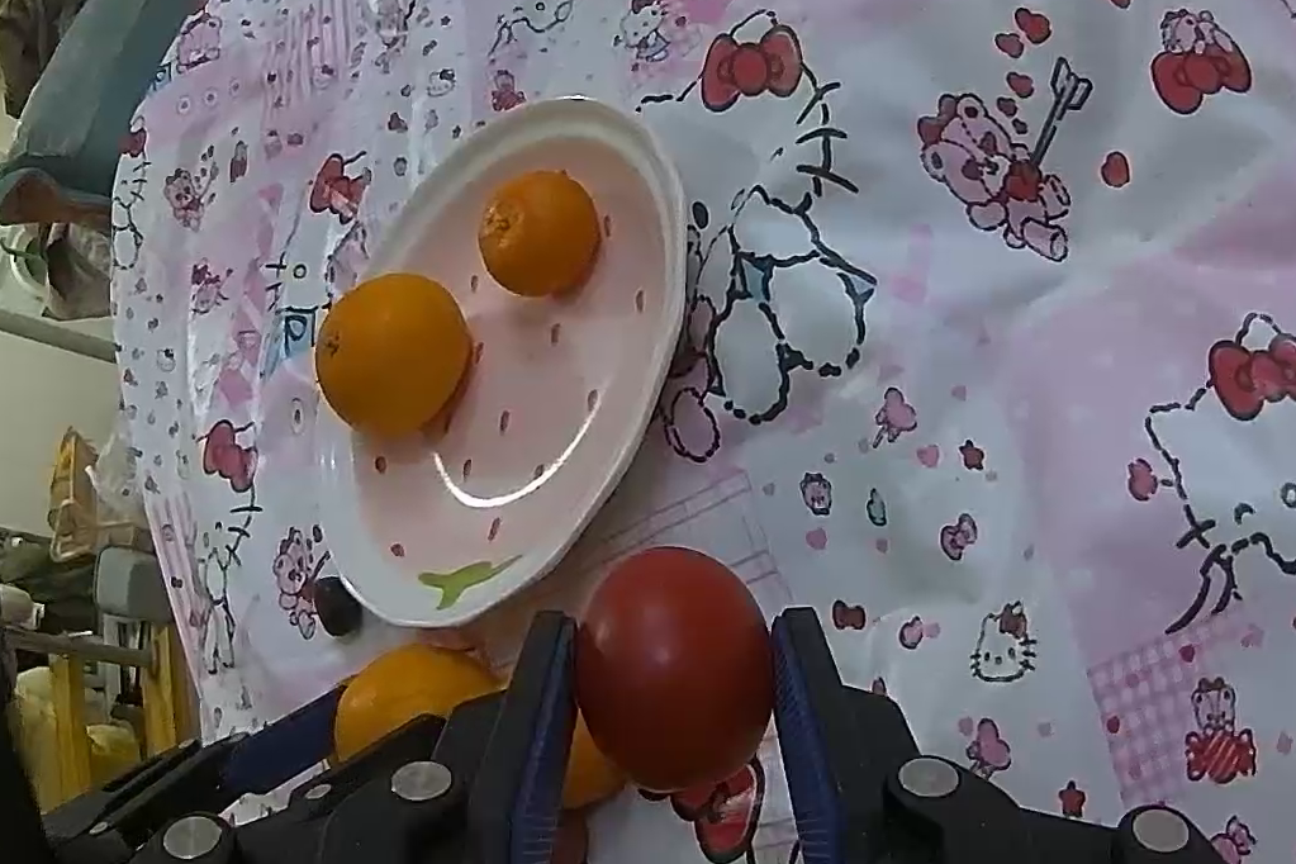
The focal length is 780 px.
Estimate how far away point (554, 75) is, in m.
0.305
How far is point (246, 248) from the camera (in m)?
0.442
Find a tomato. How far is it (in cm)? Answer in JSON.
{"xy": [674, 665], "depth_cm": 10.8}
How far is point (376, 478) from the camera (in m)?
0.307
